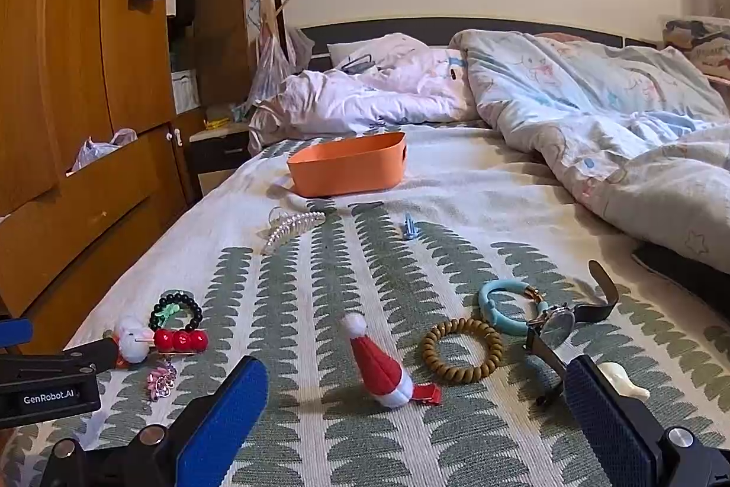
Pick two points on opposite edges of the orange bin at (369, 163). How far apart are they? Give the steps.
Actual span ≈ 18.7 cm
Opposite edges: (292, 175), (405, 158)
Span in pixels = √((405 - 292)² + (175 - 158)²) = 114 px
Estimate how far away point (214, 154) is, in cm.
149.7
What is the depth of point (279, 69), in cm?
129.3
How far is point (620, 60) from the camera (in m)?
1.22
